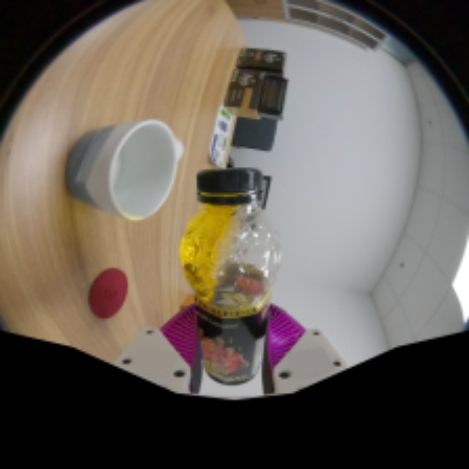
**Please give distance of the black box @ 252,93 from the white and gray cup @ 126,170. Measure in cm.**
Around 42.6 centimetres

